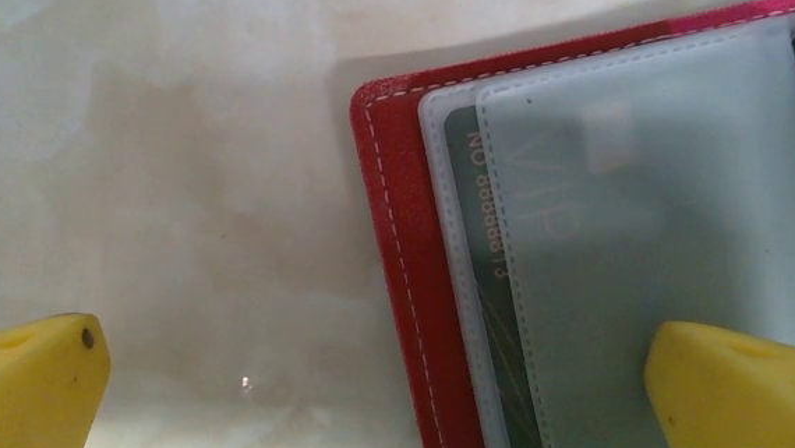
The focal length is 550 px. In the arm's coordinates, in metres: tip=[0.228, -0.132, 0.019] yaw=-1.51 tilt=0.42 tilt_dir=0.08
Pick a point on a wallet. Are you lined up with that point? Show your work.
Wallet: pixel (573, 196)
Going straight down, the gripper lands at: (379, 324)
Gap right in the image ≈ 0.033 m
Gap up in the image ≈ 0.026 m
Image right, in the arm's axes = (cos(yaw), sin(yaw)) = (cos(-1.51), sin(-1.51)) = (0.061, -0.998)
Image up, in the arm's axes = (-sin(yaw), cos(yaw)) = (0.998, 0.061)
Move = gap right × image right + gap up × image up = 0.033 × (0.061, -0.998) + 0.026 × (0.998, 0.061) = (0.028, -0.031) m
Goal = tip + move = (0.228, -0.132) + (0.028, -0.031) = (0.256, -0.163) m
Length of the move = √(0.028² + (-0.031)²) = 0.042 m
Lined up (within 0.02 m)? 0.042 ≥ 0.02, so no
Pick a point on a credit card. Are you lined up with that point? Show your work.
Credit card: pixel (462, 127)
Going straight down, the gripper lands at: (379, 324)
Gap right in the image ≈ 0.014 m
Gap up in the image ≈ 0.037 m
Image right, in the arm's axes = (cos(yaw), sin(yaw)) = (cos(-1.51), sin(-1.51)) = (0.061, -0.998)
Image up, in the arm's axes = (-sin(yaw), cos(yaw)) = (0.998, 0.061)
Move = gap right × image right + gap up × image up = 0.014 × (0.061, -0.998) + 0.037 × (0.998, 0.061) = (0.038, -0.012) m
Goal = tip + move = (0.228, -0.132) + (0.038, -0.012) = (0.266, -0.144) m
Length of the move = √(0.038² + (-0.012)²) = 0.040 m
Lined up (within 0.02 m)? 0.040 ≥ 0.02, so no
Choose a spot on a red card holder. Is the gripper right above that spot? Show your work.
Red card holder: pixel (385, 120)
Going straight down, the gripper lands at: (379, 324)
Gap right in the image ≈ 0.001 m
Gap up in the image ≈ 0.039 m
Image right, in the arm's axes = (cos(yaw), sin(yaw)) = (cos(-1.51), sin(-1.51)) = (0.061, -0.998)
Image up, in the arm's axes = (-sin(yaw), cos(yaw)) = (0.998, 0.061)
Move = gap right × image right + gap up × image up = 0.001 × (0.061, -0.998) + 0.039 × (0.998, 0.061) = (0.039, 0.001) m
Goal = tip + move = (0.228, -0.132) + (0.039, 0.001) = (0.267, -0.131) m
Length of the move = √(0.039² + 0.001²) = 0.039 m
Lined up (within 0.02 m)? 0.039 ≥ 0.02, so no
